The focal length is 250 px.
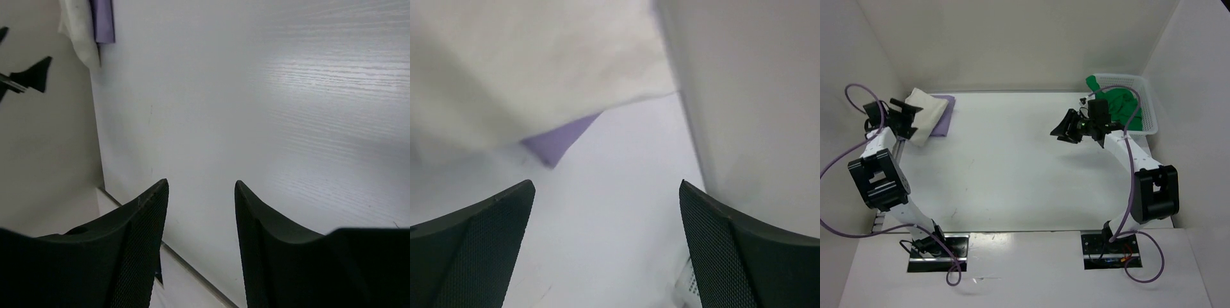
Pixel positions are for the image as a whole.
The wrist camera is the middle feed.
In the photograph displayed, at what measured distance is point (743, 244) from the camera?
0.241 ft

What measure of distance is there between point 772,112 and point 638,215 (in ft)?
0.982

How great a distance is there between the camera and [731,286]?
82 millimetres

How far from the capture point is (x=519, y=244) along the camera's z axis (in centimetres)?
12.5

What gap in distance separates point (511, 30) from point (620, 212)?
0.325 meters

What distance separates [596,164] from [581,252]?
136 mm

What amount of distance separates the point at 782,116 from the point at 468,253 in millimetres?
488

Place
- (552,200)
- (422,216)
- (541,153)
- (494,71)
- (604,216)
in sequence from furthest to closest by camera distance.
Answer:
(604,216) → (552,200) → (541,153) → (422,216) → (494,71)

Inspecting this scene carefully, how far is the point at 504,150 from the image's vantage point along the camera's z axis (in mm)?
243

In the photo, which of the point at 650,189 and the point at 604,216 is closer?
the point at 604,216

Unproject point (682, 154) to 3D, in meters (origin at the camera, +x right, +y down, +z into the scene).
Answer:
(0.151, -0.005, 0.567)

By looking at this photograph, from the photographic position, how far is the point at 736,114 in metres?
0.483

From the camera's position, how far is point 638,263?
1.761 ft

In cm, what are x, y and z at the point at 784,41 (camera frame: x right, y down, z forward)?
(22.2, -15.1, 32.6)

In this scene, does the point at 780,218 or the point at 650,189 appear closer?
the point at 650,189

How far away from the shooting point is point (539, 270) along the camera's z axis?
31.9cm

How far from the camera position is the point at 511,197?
0.386 feet
